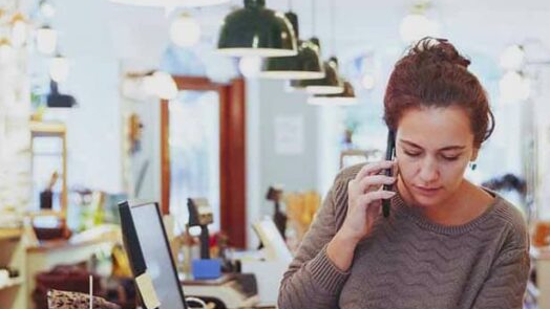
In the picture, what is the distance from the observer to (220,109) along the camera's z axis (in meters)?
17.1

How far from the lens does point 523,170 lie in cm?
1682

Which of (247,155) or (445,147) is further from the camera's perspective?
(247,155)

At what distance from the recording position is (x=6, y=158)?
9.54 m

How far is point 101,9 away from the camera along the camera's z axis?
1247cm

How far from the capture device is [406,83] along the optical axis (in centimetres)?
261

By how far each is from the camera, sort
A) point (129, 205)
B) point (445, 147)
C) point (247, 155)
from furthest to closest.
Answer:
point (247, 155), point (129, 205), point (445, 147)

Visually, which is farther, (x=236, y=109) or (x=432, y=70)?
(x=236, y=109)

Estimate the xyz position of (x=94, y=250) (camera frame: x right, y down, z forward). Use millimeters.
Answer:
(-1541, 829, 10898)

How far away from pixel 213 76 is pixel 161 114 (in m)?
1.54

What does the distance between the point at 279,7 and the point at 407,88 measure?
10.5m

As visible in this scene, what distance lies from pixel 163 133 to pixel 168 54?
122 cm

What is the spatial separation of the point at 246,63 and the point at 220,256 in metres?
4.96

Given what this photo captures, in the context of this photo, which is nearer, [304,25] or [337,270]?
[337,270]

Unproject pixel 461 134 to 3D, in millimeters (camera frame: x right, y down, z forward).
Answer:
(381, -41, 2575)

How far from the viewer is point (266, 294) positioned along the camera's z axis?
580cm

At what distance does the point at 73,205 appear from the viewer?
11.6m

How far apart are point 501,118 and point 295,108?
126 inches

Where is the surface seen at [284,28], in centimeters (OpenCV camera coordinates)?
(4, -49, 494)

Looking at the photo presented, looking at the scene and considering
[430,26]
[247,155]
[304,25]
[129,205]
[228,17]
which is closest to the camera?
[129,205]

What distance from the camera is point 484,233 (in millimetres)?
2636

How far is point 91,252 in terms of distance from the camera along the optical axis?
10.8 meters

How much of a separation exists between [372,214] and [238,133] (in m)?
14.5
